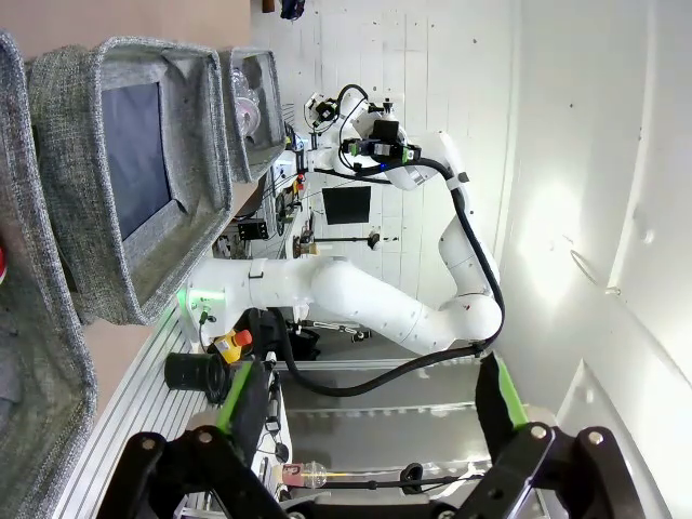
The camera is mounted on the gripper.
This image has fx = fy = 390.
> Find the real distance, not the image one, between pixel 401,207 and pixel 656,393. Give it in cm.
268cm.
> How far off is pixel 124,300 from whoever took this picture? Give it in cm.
25cm.
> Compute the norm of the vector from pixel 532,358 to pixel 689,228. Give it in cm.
184cm.
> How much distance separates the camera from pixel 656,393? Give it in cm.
145cm.
